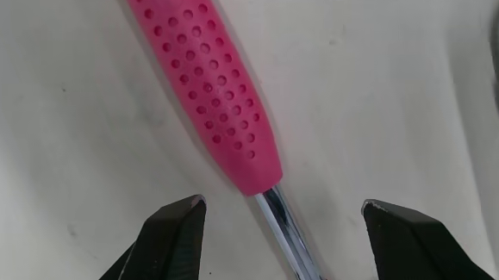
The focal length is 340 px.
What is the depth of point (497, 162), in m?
0.111
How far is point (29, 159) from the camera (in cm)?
10.7
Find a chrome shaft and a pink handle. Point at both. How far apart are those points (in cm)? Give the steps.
Chrome shaft: pixel (272, 203), depth ≈ 11.1 cm
Pink handle: pixel (171, 3), depth ≈ 8.5 cm
Gap across the image ≈ 5.9 cm
Depth gap = 11.1 − 8.5 = 2.6 cm
Distance = √(gap across the image² + depth gap²) = √(5.9² + 2.6²) = 6.4 cm
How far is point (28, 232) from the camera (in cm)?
11.5
